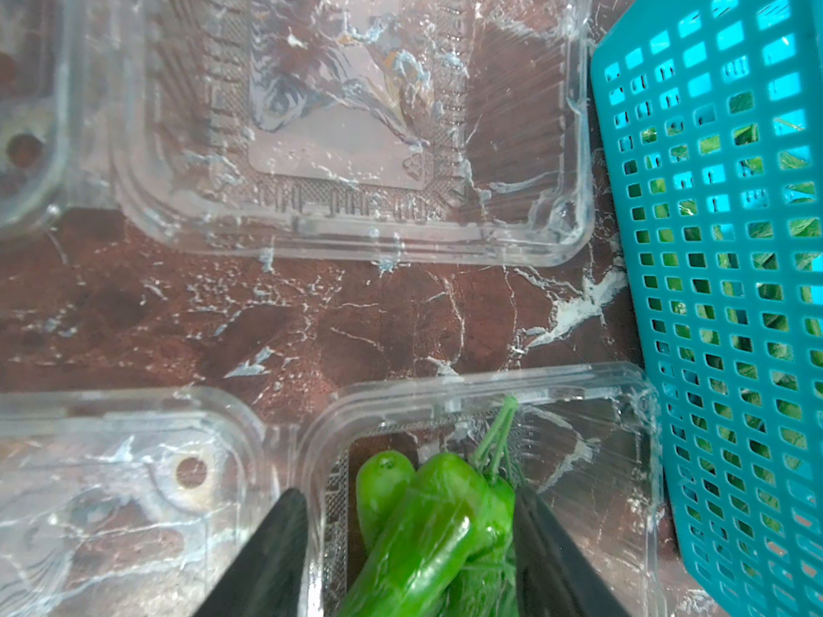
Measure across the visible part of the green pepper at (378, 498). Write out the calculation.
Physical span ≈ 1.6 cm
Edges: (355, 485), (394, 508)
Span in pixels = √((394 − 355)² + (508 − 485)²) = 45 px
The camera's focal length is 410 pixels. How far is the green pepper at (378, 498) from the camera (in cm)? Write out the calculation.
Distance from the camera = focal length × physical span / span in pixels = 410 × 1.6 / 45 = 14.6 cm
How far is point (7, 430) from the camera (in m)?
0.118
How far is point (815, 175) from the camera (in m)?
0.126
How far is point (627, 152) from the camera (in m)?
0.200
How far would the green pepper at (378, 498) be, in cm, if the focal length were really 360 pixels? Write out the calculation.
Distance from the camera = focal length × physical span / span in pixels = 360 × 1.6 / 45 = 12.8 cm
